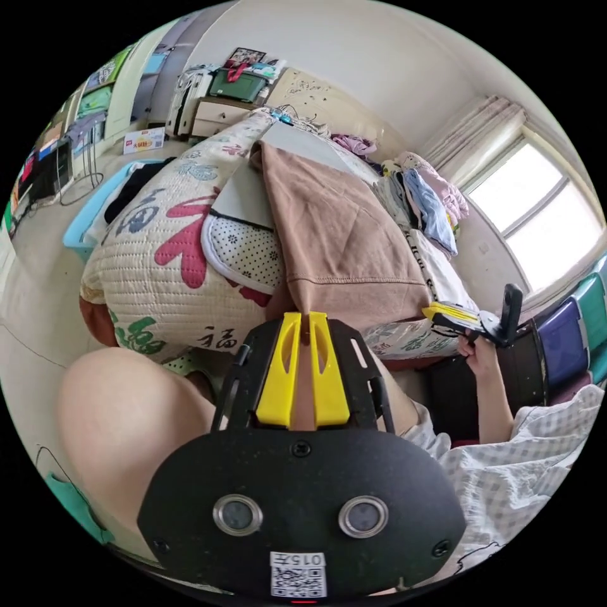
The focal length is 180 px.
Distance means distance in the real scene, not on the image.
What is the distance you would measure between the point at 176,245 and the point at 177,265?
23 mm

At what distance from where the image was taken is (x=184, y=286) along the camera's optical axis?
0.169 meters

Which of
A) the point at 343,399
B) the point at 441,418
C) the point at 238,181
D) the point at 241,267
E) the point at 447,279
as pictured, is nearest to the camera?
the point at 343,399

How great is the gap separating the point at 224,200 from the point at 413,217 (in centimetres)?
81.4

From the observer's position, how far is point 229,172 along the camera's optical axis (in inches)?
9.50

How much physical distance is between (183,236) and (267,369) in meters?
0.175

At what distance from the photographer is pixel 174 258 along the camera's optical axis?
15.1 centimetres

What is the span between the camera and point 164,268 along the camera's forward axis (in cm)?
14.8

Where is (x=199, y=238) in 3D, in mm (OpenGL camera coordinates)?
(-119, 79, -167)

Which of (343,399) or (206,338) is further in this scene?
(206,338)

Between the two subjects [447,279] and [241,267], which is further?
[447,279]

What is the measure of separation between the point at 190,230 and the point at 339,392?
8.26 inches

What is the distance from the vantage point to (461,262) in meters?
1.420

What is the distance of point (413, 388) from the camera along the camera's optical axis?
3.508 feet

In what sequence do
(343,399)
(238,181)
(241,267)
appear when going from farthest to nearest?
(238,181) > (241,267) > (343,399)

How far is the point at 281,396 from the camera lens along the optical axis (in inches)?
2.69

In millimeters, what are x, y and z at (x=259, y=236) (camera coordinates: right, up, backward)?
(-57, 90, -203)

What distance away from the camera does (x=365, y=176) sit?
1.011 meters

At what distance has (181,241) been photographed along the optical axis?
154mm

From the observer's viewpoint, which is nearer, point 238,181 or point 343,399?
point 343,399

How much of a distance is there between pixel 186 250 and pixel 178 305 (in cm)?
6.7

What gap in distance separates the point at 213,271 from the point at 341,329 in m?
0.152

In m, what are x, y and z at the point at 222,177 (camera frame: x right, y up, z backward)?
(-0.140, 0.221, -0.227)
